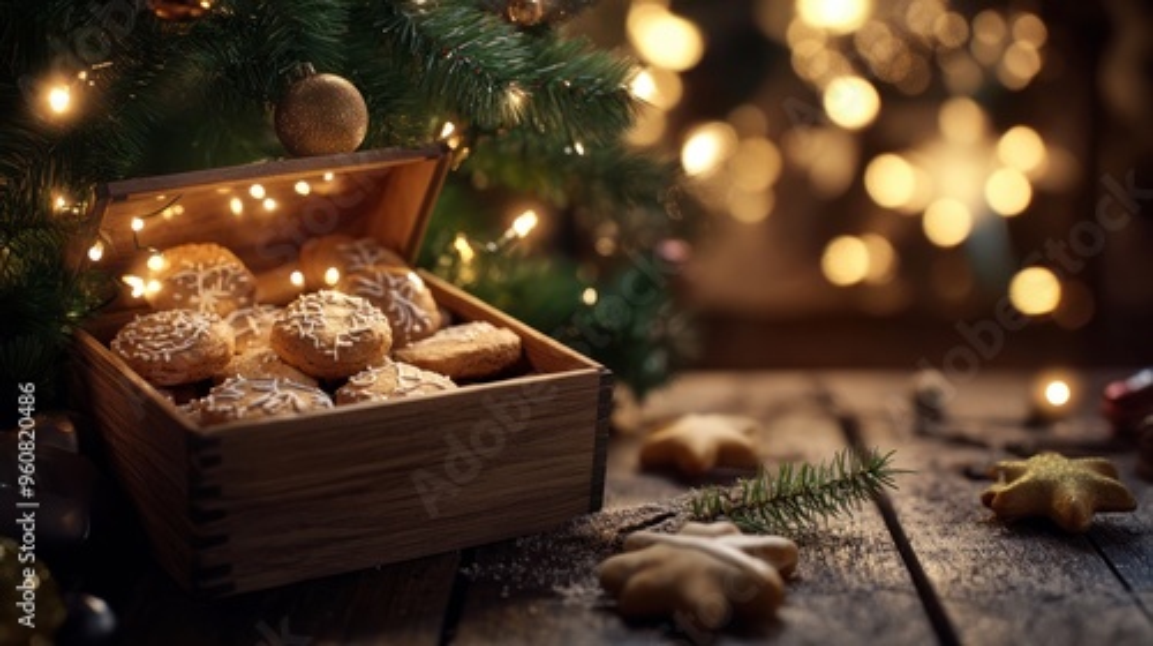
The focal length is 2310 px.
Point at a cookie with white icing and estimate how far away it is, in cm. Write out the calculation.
Pixel: (257, 400)
Edge pixels: (187, 407), (330, 397)
Apparent size = √((330 - 187)² + (407 - 397)²) = 143 px
Physical size ≈ 6.5 cm
Depth = focal length × physical size / apparent size = 2310 × 6.5 / 143 = 105.0 cm
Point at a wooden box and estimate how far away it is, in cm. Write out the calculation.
Pixel: (347, 448)
Edge pixels: (102, 264), (596, 508)
Apparent size = √((596 - 102)² + (508 - 264)²) = 551 px
Physical size ≈ 25.6 cm
Depth = focal length × physical size / apparent size = 2310 × 25.6 / 551 = 107.3 cm
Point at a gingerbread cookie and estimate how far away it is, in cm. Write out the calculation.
Pixel: (699, 575)
Edge pixels: (600, 580), (792, 573)
Apparent size = √((792 - 600)² + (580 - 573)²) = 192 px
Physical size ≈ 8.5 cm
Depth = focal length × physical size / apparent size = 2310 × 8.5 / 192 = 102.3 cm
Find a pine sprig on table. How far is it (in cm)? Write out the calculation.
Pixel: (799, 492)
Edge pixels: (692, 515), (905, 471)
Apparent size = √((905 - 692)² + (515 - 471)²) = 217 px
Physical size ≈ 10.5 cm
Depth = focal length × physical size / apparent size = 2310 × 10.5 / 217 = 111.8 cm
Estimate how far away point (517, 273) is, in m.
1.327
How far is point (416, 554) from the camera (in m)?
1.083
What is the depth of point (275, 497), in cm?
103.0
